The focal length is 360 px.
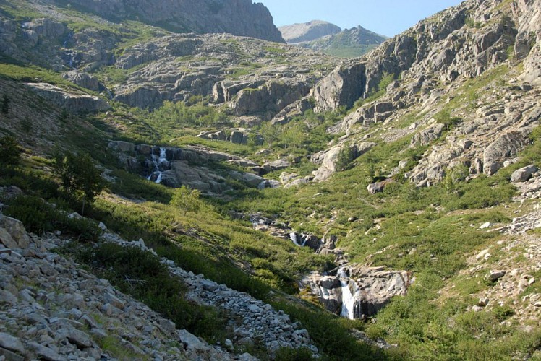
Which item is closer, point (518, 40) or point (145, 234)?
point (145, 234)

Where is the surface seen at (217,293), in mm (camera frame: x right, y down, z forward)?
(-2078, 4425, 14039)

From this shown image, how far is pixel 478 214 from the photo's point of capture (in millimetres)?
33188

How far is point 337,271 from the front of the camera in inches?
1326

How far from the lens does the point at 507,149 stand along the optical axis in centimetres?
4297

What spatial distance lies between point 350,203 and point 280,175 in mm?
27680

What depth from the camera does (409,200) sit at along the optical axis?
4594 centimetres

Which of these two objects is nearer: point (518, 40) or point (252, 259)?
point (252, 259)

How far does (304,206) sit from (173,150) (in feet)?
109

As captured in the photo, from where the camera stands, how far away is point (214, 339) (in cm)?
1039

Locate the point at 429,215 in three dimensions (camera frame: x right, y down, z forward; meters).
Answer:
(17.20, 3.80, 38.91)

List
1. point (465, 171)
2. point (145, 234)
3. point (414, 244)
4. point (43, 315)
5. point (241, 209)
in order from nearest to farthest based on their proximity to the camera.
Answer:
1. point (43, 315)
2. point (145, 234)
3. point (414, 244)
4. point (465, 171)
5. point (241, 209)

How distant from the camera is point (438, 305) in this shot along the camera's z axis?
2278 centimetres

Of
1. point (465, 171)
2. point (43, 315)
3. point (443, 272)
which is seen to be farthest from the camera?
point (465, 171)

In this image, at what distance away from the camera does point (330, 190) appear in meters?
58.9

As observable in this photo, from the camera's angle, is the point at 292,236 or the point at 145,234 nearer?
the point at 145,234

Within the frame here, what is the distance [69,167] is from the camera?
21672 mm

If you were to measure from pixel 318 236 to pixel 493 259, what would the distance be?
2191 centimetres

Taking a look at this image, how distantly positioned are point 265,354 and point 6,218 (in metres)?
8.30

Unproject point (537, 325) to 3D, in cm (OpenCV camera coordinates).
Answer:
(1260, 687, 1694)

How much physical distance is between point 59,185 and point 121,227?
22.2 feet

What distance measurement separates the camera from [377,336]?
19188 mm

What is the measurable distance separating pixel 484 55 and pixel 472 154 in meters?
37.9
